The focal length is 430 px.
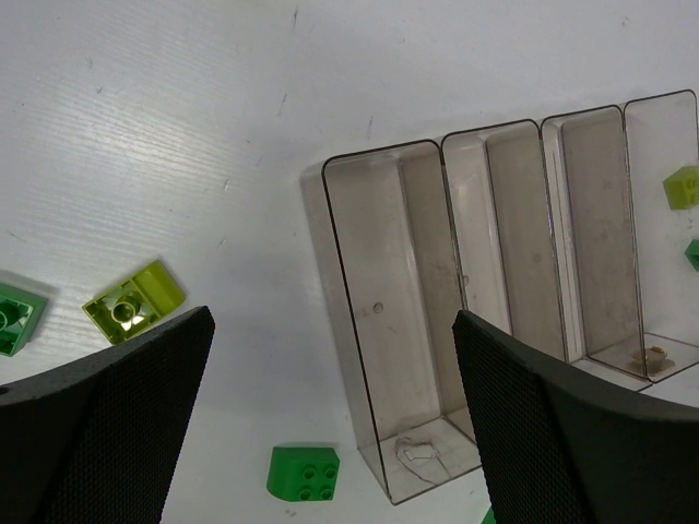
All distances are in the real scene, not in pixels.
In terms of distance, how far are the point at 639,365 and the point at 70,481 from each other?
0.406 metres

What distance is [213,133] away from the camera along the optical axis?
276mm

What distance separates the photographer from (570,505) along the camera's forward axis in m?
0.074

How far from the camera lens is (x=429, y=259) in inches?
12.33

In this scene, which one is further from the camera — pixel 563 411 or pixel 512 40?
pixel 512 40

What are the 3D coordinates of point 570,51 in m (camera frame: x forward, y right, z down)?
(0.359, 0.189, -0.181)

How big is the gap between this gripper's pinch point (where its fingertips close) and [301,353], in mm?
173

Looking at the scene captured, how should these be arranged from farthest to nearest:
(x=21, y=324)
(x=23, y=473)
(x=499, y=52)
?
(x=499, y=52), (x=21, y=324), (x=23, y=473)

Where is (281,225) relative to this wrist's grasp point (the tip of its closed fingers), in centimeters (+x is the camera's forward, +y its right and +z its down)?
(14.8, -4.0, -4.5)

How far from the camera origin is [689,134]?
41.5 centimetres

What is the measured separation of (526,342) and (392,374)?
0.127 meters

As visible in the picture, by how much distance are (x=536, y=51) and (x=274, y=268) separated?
0.277 meters

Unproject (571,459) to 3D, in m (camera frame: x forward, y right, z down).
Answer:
(0.072, 0.038, 0.033)

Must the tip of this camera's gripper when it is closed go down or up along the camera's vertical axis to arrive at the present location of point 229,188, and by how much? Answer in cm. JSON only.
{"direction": "up", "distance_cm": 6.8}

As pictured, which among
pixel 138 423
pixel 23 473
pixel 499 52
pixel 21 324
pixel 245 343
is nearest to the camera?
pixel 23 473

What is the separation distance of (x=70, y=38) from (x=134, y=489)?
0.853 feet

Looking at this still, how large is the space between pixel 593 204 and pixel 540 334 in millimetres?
121

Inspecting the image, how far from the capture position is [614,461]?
0.061 m

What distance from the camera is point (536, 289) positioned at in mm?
374

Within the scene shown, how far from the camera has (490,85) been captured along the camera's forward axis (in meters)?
0.338

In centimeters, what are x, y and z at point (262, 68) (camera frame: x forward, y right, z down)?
(28.1, -5.6, -13.0)

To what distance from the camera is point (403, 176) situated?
31.9 cm

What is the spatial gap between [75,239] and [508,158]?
302 mm

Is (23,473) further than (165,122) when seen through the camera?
No

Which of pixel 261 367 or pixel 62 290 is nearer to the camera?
pixel 62 290

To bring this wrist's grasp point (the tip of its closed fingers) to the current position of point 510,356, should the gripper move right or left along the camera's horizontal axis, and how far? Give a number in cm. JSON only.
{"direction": "right", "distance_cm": 4.4}

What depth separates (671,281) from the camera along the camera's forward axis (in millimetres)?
432
